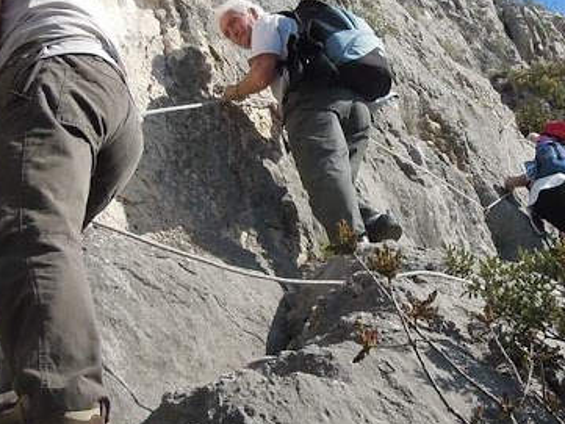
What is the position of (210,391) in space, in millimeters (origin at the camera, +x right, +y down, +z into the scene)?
(-208, 523, 3910)

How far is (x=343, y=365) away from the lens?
4.30 m

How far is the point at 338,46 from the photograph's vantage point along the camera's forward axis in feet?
24.0

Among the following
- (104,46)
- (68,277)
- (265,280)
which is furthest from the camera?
(265,280)

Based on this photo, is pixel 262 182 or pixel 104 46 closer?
pixel 104 46

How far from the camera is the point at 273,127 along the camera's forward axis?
7897 mm

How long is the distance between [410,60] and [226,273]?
4.91 metres

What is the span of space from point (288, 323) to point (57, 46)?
2162 mm

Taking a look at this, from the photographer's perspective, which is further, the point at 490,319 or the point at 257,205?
the point at 257,205

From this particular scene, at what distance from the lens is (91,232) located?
5.56m

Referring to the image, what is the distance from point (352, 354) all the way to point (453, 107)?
6.48 m

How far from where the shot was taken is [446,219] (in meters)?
9.06

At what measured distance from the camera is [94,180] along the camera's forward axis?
4638mm

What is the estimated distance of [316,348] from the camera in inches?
176

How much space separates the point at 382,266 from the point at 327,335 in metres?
0.42

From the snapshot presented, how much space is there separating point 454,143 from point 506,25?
8.10m

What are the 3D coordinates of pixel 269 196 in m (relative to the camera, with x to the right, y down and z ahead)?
(-0.07, -0.09, 7.49)

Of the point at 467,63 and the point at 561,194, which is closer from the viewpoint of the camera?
the point at 561,194

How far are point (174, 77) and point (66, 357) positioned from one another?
14.1 ft

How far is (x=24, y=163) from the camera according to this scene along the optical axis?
3896mm

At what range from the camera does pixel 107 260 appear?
5.37m

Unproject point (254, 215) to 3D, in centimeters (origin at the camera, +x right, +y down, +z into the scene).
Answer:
(-15, 2, 736)

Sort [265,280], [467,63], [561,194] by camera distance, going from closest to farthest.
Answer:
[265,280] → [561,194] → [467,63]
